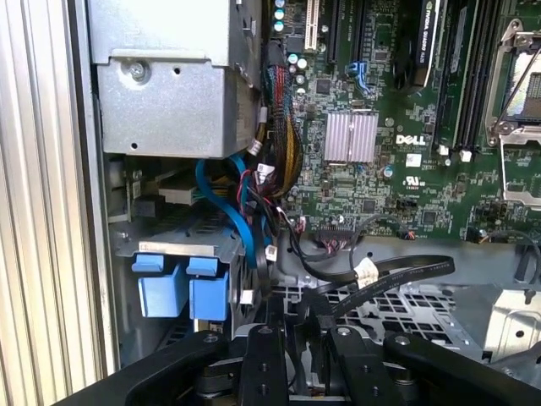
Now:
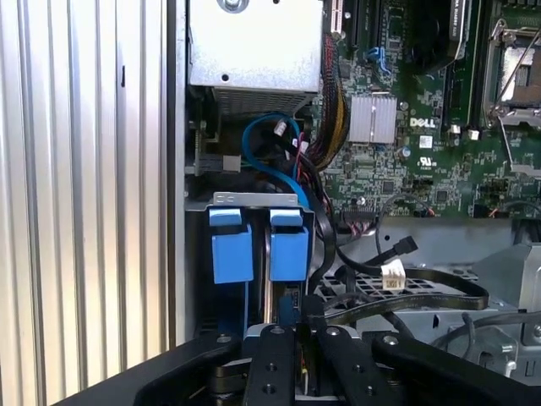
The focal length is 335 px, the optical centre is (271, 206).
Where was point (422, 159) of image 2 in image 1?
[408, 178]
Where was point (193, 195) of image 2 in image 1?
[139, 231]
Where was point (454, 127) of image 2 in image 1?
[442, 148]
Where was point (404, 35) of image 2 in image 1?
[392, 45]
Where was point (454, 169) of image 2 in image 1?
[445, 190]
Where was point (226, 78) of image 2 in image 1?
[135, 146]
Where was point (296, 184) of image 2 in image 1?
[241, 220]
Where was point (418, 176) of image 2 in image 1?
[403, 196]
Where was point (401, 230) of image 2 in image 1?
[384, 248]
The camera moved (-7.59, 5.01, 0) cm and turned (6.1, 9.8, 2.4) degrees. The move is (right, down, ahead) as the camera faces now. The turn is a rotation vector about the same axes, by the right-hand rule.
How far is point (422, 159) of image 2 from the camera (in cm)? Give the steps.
Same point in image 1: (408, 178)
Lens distortion: small
Without the rotation = (408, 178) rotated by (-6.1, -9.8, -2.4) degrees = (344, 210)
Shift in x = 344 - 422 = -78 px
Pixels from centre = 344 - 271 = 73 px
Depth = (focal length * move right - pixels from centre * move ahead) / shift = (335 * (-7.59) - 73 * 0) / (-78) = (-2542.65 - 0) / (-78) = -2542.65 / (-78) = 32.6 cm
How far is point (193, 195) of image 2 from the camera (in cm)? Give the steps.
Same point in image 1: (139, 231)
Lens distortion: small
Without the rotation = (139, 231) rotated by (-6.1, -9.8, -2.4) degrees = (67, 279)
Shift in x = 67 - 193 = -126 px
Pixels from centre = 67 - 271 = -204 px
Depth = (focal length * move right - pixels from centre * move ahead) / shift = (335 * (-7.59) - (-204) * 0) / (-126) = (-2542.65 - 0) / (-126) = -2542.65 / (-126) = 20.2 cm
